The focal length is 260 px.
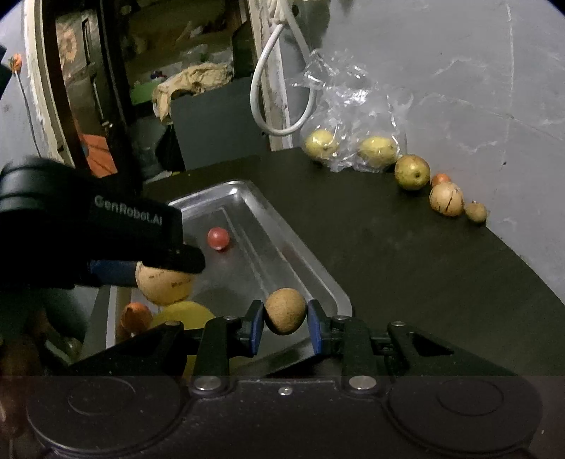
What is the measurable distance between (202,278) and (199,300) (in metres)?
0.030

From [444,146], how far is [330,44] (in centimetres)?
41.0

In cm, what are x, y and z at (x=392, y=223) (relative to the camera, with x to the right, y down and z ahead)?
(12.5, -2.0, 29.2)

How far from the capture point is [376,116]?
37.6cm

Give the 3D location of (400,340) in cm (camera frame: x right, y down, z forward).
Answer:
(3.7, 3.3, 7.6)

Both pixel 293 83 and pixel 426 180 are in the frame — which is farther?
pixel 293 83

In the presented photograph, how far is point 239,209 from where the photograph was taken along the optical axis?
0.350 m

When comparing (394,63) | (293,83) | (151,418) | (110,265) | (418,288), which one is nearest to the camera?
(151,418)

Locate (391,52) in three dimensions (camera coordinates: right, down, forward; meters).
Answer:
(0.175, -0.312, 0.328)

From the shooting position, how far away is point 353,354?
2.75 inches

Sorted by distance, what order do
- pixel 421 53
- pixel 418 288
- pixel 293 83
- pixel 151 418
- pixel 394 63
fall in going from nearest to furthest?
pixel 151 418 → pixel 418 288 → pixel 421 53 → pixel 394 63 → pixel 293 83

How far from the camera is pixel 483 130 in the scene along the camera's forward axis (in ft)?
0.749

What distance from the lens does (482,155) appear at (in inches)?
9.63

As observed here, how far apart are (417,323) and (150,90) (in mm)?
1972

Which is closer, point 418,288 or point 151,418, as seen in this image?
point 151,418

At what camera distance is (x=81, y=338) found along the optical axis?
96.8 centimetres

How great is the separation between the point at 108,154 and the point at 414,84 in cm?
161.9

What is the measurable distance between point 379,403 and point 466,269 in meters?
0.238

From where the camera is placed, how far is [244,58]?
114.3 cm

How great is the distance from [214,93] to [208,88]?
318mm

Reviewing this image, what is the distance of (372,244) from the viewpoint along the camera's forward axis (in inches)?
10.61

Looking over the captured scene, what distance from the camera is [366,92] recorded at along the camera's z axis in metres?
0.360

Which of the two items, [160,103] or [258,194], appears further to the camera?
[160,103]
